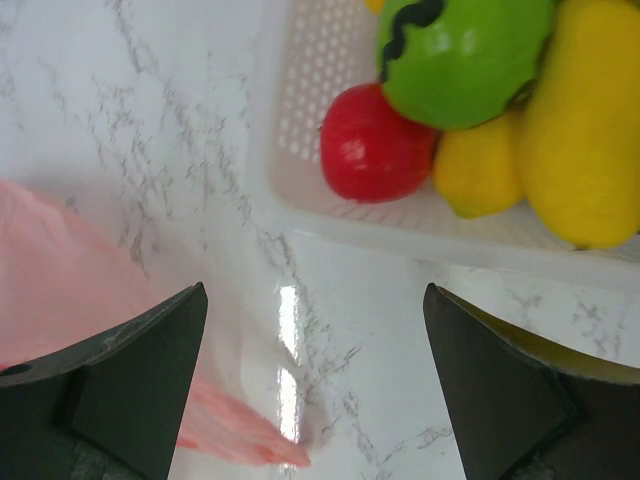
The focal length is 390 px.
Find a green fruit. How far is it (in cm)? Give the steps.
Pixel: (456, 59)
Endpoints: (378, 65), (537, 65)
Span in pixels = 537 - 378 = 159 px
Physical span ~ 7.6 cm
Distance from the camera = focal length * physical span / span in pixels = 390 * 7.6 / 159 = 18.6 cm
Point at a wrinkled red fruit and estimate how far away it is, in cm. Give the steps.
Pixel: (376, 152)
Endpoints: (327, 114), (418, 187)
Span in pixels = sqrt((418 - 327)**2 + (187 - 114)**2) = 117 px
Physical span ~ 7.3 cm
Distance from the camera = focal length * physical span / span in pixels = 390 * 7.3 / 117 = 24.3 cm
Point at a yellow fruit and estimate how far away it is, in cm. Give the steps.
Pixel: (474, 170)
Endpoints: (434, 166), (515, 164)
Span in pixels = sqrt((515 - 434)**2 + (166 - 164)**2) = 81 px
Physical span ~ 4.6 cm
Distance from the camera = focal length * physical span / span in pixels = 390 * 4.6 / 81 = 22.1 cm
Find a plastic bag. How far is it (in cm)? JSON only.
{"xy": [70, 287], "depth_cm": 38.6}
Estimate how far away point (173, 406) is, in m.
0.117
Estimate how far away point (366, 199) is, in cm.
25.2
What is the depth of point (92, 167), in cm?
38.4
